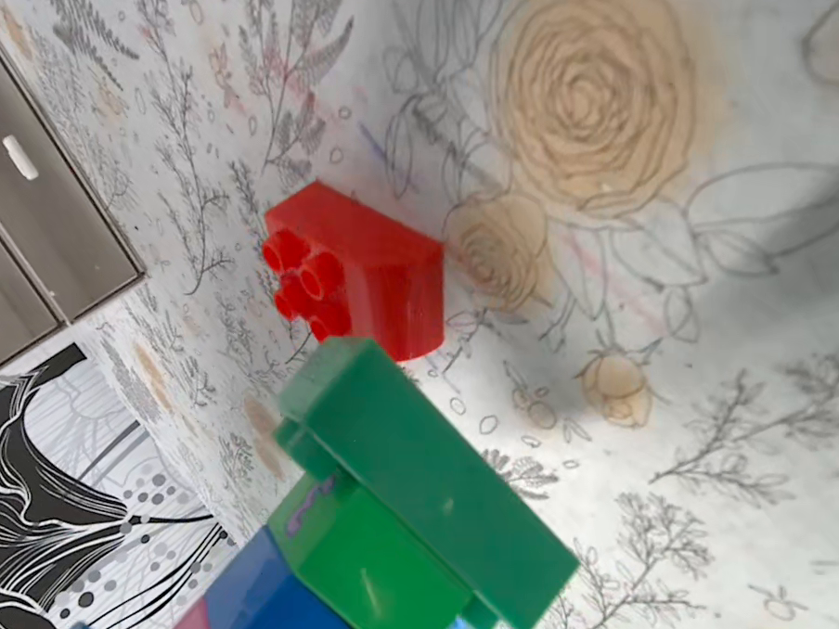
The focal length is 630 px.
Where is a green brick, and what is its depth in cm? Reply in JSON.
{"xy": [350, 549], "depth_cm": 11.3}
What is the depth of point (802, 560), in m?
0.126
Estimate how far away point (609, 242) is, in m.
0.117
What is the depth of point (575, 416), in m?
0.151
